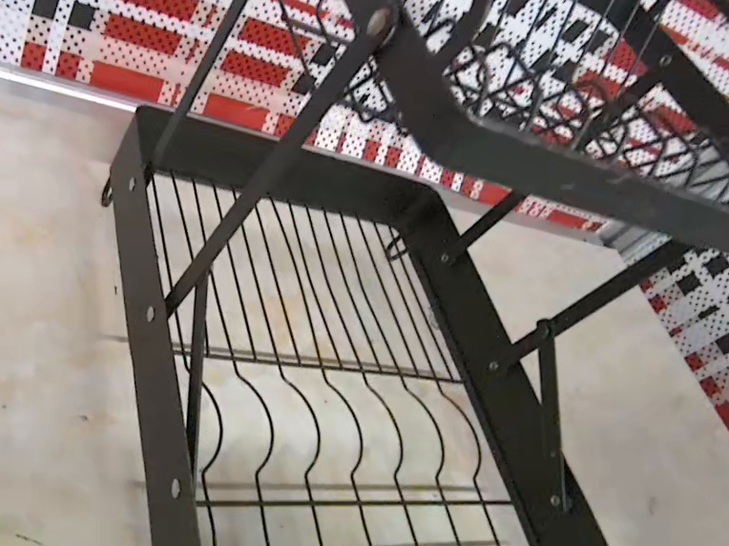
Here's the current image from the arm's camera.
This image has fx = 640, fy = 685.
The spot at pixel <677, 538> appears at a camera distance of 0.629 m.
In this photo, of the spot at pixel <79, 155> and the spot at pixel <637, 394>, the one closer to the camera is the spot at pixel <79, 155>.
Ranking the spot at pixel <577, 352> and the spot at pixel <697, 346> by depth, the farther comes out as the spot at pixel <697, 346>.
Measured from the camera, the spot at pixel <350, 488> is 0.435 m away.
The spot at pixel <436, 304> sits 0.576 m from the camera.
